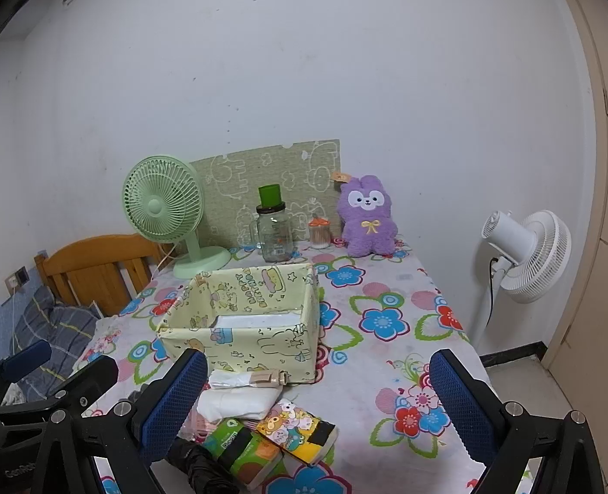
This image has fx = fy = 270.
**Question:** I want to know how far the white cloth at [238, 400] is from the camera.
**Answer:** 9.7 in

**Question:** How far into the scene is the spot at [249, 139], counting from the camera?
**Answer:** 27.4 in

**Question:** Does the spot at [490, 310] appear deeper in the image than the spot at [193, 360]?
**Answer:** yes

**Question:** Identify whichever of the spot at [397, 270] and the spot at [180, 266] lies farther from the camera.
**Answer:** the spot at [180, 266]

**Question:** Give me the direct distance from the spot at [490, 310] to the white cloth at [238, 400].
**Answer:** 30.9 in

